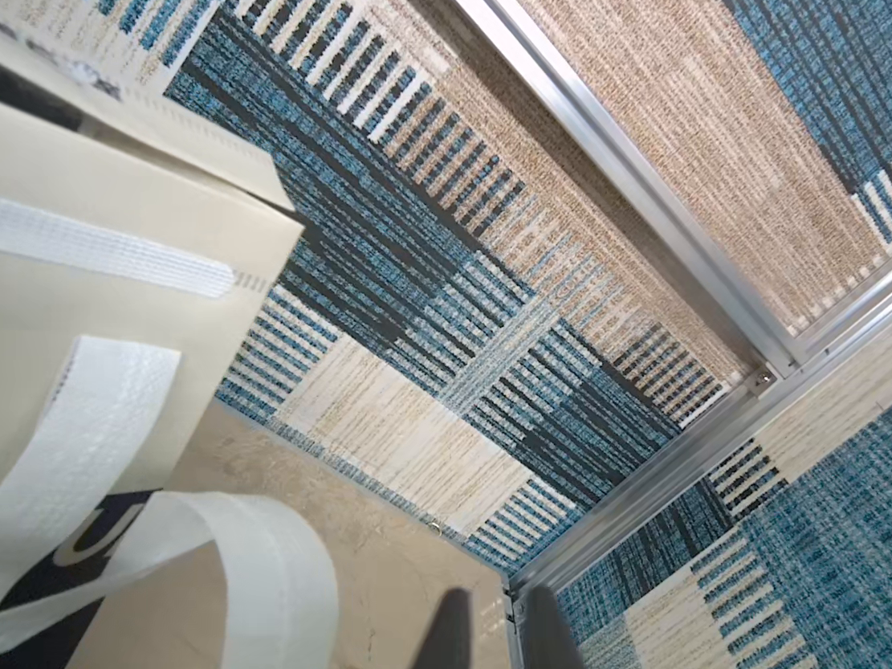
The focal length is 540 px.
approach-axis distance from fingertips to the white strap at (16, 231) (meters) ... 0.039
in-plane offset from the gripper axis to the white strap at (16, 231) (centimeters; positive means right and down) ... (-9.6, -5.4)
